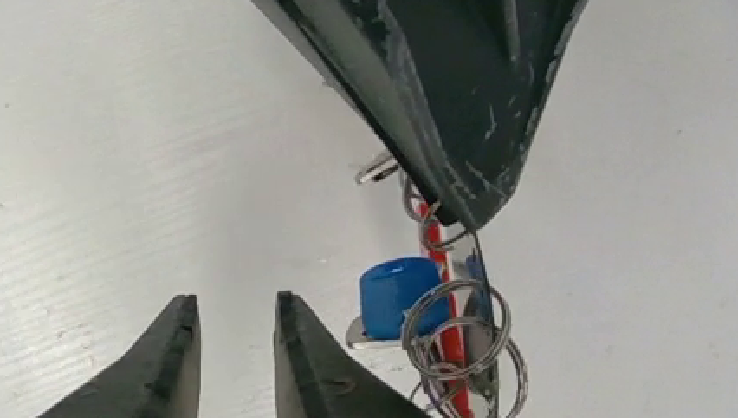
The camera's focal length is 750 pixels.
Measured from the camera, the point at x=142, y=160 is 0.339 meters away.
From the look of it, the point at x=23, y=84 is 0.330 meters from the camera.
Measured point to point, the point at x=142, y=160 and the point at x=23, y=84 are 0.067 meters apart.
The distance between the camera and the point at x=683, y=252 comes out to 0.372 meters.
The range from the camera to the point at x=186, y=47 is 0.338 meters.
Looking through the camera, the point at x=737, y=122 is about 0.371 meters away.
